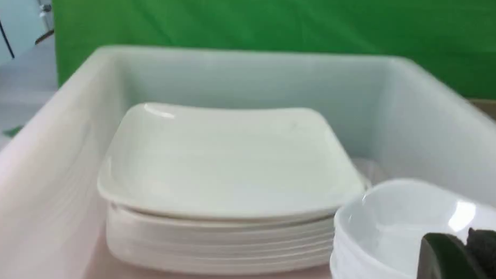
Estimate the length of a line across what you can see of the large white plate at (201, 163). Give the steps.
Real size: about 24.5 cm
Opposite edges: (105, 158), (354, 167)
Size in pixels = sqrt((354 - 105)^2 + (167 - 158)^2) = 249 px
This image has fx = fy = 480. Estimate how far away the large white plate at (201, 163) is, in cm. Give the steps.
Distance from the camera = focal length * real size / size in pixels = 480 * 24.5 / 249 = 47.2 cm
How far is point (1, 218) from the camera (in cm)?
29.1
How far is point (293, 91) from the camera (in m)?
0.640
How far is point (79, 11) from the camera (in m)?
0.631
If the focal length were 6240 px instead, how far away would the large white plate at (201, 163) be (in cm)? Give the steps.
Distance from the camera = focal length * real size / size in pixels = 6240 * 24.5 / 249 = 614.0 cm
